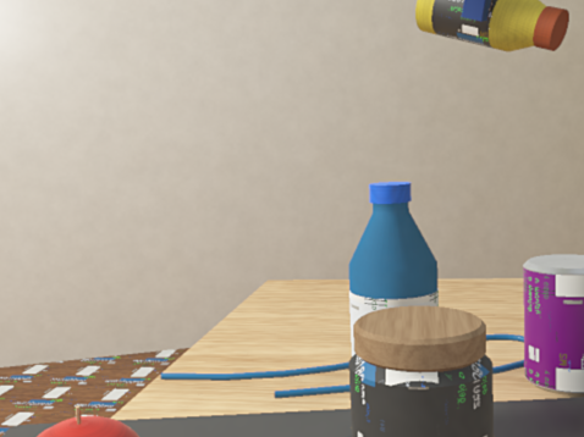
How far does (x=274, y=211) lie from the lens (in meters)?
2.80

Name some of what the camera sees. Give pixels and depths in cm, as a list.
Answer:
- can [569,324]: 56.7 cm
- bottle [505,21]: 49.5 cm

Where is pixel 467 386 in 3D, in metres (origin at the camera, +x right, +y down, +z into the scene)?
(0.076, 0.073, 0.295)

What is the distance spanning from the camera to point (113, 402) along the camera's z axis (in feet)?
7.34

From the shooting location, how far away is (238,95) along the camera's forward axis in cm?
272.3

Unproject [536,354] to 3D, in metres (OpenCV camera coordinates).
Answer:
(0.213, 0.118, 0.590)

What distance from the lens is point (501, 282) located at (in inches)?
40.08

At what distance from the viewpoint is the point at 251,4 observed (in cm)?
269.4

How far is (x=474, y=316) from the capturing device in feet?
1.06

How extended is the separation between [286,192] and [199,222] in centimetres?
37.5

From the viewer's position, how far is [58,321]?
8.809ft

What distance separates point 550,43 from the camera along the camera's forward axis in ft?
1.60
